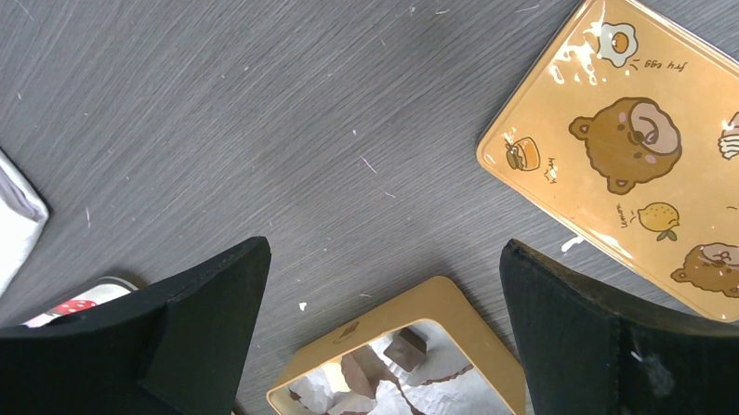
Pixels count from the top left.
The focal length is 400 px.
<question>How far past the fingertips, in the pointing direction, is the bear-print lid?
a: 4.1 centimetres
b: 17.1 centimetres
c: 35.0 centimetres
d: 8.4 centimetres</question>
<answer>d</answer>
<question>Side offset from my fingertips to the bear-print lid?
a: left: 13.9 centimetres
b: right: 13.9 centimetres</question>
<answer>b</answer>
